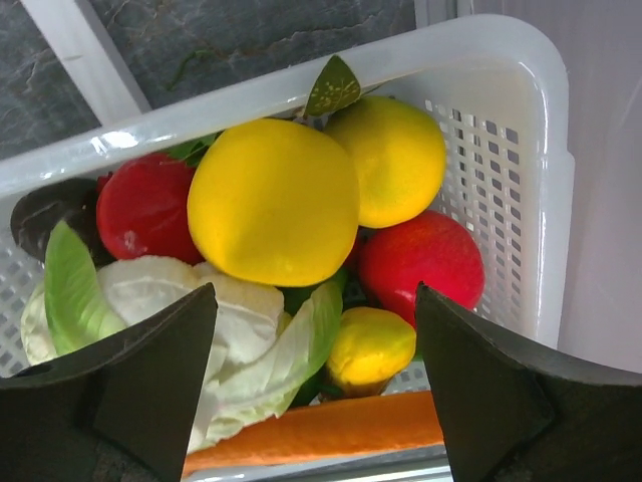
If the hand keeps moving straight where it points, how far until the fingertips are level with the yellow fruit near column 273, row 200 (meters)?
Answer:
Around 0.030 m to go.
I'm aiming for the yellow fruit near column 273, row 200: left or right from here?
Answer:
Left!
